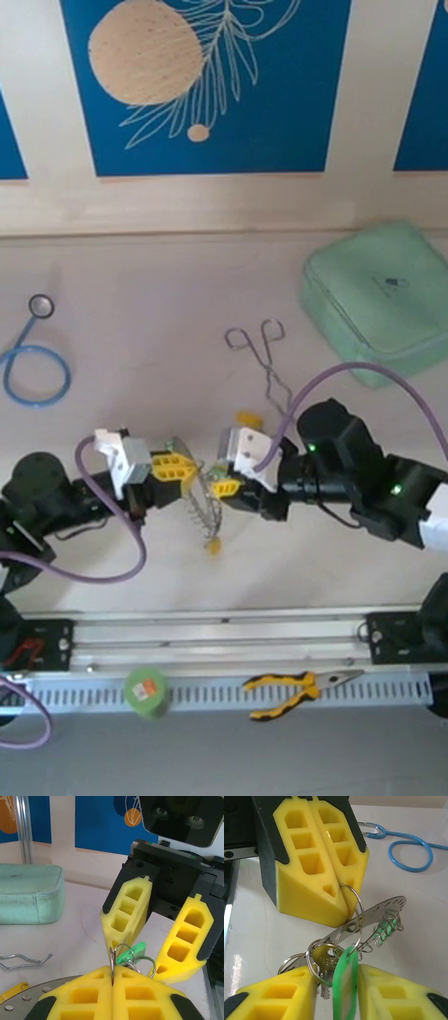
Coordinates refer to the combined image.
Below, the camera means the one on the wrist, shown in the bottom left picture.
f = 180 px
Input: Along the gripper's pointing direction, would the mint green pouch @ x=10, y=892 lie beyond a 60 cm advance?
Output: No.
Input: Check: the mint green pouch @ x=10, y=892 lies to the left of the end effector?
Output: Yes.
